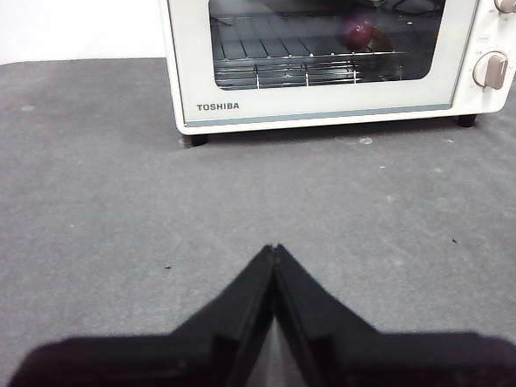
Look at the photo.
(1) left/right + up/down from the tool axis to the cream oven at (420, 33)
Solution: right by 0.142 metres, then up by 0.067 metres
(2) From the tips of the fingers, how far forward along the approach axis is the cream oven?
Solution: 0.306 metres
